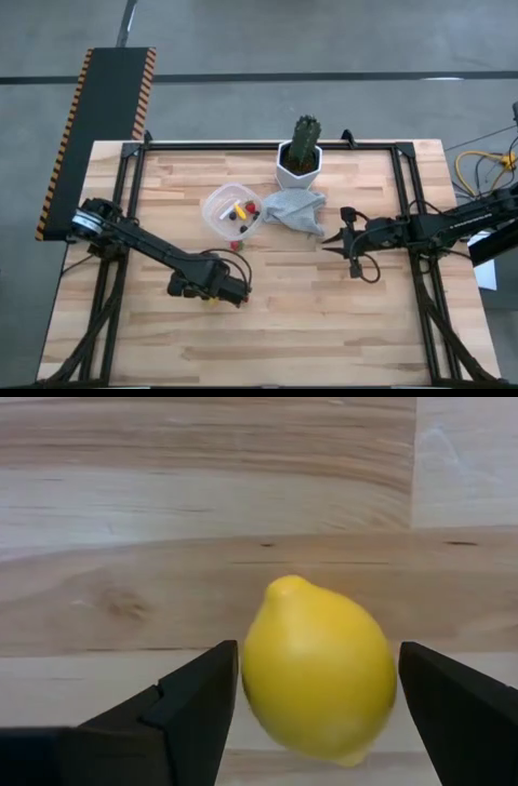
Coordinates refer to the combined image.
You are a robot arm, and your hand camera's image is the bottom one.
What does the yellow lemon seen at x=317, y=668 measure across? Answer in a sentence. The width of the yellow lemon seen at x=317, y=668 is 2.0 inches.
